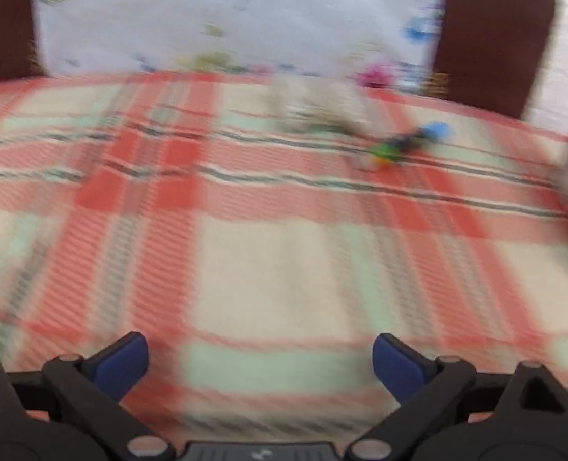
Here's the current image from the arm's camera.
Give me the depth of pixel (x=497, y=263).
Around 8.5 inches

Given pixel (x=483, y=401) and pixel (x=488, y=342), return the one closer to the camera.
Pixel (x=483, y=401)

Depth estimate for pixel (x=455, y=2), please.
Around 14.0 inches

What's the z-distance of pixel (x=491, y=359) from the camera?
Around 6.3 inches

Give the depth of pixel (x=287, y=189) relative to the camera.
Around 9.0 inches

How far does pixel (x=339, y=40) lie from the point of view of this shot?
Around 15.0 inches

